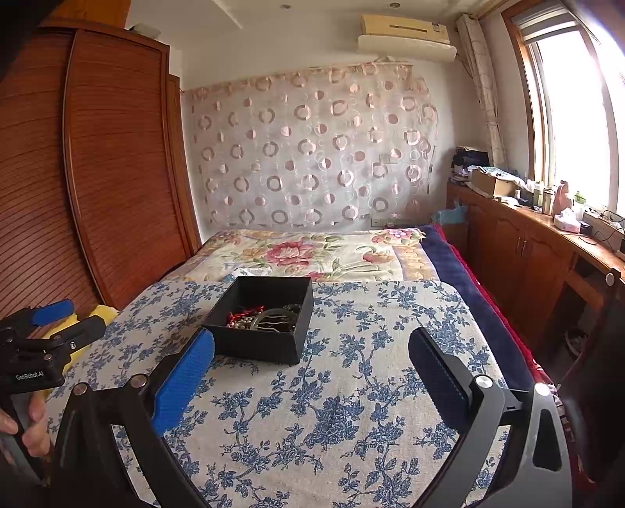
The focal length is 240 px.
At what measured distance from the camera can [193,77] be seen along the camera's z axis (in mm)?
1644

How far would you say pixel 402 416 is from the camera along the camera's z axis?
0.202 meters

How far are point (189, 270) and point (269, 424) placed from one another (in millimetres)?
1031

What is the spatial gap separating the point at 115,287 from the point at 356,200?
1950 millimetres

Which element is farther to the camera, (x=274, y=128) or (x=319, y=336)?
(x=274, y=128)

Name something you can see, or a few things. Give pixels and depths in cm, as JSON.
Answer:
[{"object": "jewelry", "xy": [261, 317], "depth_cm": 33.2}]

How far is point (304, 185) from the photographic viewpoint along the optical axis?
2088 mm

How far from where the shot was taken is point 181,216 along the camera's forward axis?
1325mm

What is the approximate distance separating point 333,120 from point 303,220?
975mm

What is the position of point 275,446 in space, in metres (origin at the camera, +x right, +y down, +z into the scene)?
(-0.035, 0.182, 0.187)

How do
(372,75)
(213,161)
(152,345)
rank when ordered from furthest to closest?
(213,161) → (372,75) → (152,345)

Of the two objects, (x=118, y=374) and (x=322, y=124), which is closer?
(x=118, y=374)

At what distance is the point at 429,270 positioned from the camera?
3.295ft

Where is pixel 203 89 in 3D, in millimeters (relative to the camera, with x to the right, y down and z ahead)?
(-1043, -1689, 1710)

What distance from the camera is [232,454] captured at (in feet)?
0.576

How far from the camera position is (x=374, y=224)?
7.163 ft

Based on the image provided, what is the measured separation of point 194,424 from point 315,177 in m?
2.082

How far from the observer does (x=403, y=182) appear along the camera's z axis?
195.5cm
